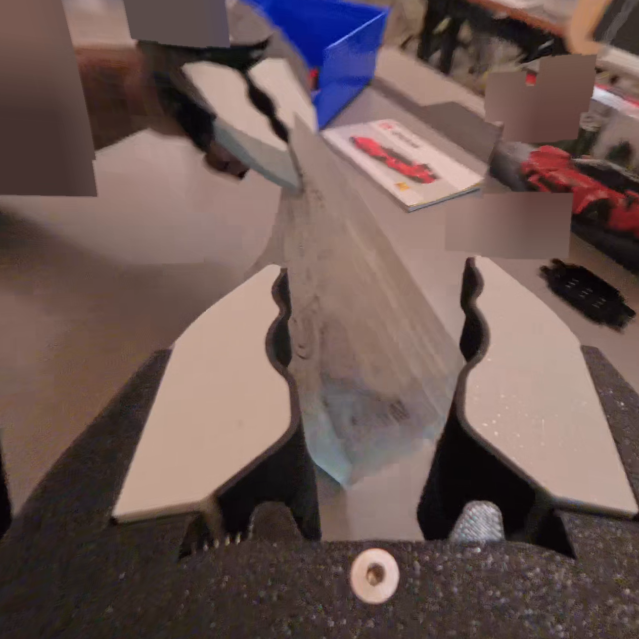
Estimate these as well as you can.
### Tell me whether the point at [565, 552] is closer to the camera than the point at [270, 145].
yes

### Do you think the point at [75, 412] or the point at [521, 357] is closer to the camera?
point at [521, 357]

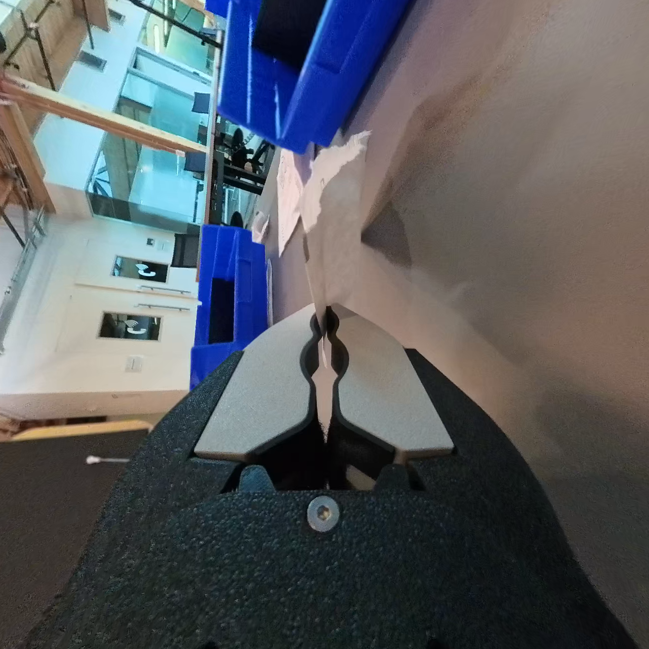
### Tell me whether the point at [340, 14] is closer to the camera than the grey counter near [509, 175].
no

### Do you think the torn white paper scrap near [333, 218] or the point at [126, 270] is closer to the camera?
torn white paper scrap near [333, 218]

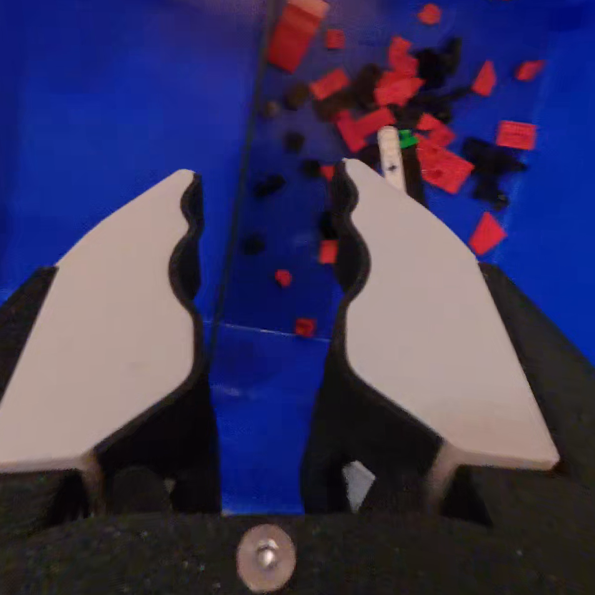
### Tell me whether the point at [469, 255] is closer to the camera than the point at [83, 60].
yes

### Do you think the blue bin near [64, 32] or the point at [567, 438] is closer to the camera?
point at [567, 438]

